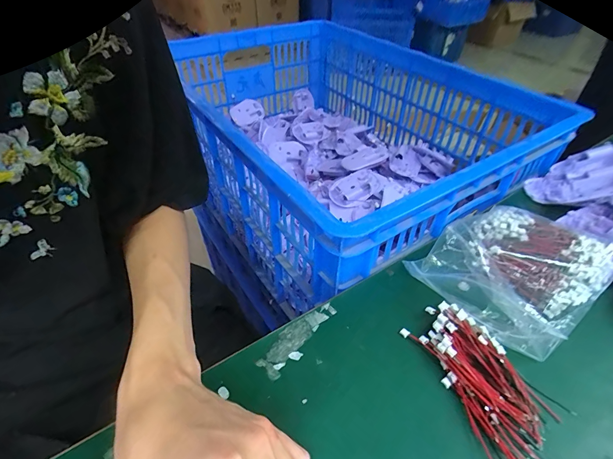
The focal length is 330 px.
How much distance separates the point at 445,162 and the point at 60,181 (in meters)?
0.611

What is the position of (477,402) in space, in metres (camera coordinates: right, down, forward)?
(0.126, 0.128, 0.241)

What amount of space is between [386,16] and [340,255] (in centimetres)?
255.5

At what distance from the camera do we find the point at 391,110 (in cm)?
73.8

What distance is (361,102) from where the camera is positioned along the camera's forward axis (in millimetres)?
797

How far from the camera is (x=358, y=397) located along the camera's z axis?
10.08 inches

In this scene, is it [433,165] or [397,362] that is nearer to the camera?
[397,362]

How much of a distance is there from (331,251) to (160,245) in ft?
0.541

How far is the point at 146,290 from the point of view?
0.274m

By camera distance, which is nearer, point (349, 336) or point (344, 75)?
point (349, 336)

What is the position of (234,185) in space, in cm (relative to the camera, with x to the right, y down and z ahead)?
(-11.3, -6.9, 51.3)

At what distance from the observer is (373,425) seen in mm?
241

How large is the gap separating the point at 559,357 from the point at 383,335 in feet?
0.464

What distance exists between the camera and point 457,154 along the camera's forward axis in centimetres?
64.8

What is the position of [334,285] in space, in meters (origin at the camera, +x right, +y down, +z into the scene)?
(0.030, 0.061, 0.352)

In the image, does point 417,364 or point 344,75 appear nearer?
point 417,364

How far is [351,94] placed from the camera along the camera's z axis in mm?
814

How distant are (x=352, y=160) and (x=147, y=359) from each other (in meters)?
0.514

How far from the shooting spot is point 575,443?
0.746 feet

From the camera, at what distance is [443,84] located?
1.916ft

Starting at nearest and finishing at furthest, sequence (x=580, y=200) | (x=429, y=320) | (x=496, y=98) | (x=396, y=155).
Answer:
(x=429, y=320)
(x=580, y=200)
(x=496, y=98)
(x=396, y=155)

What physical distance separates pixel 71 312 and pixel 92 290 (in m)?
0.028

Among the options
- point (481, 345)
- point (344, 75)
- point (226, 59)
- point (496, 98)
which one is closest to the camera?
point (481, 345)
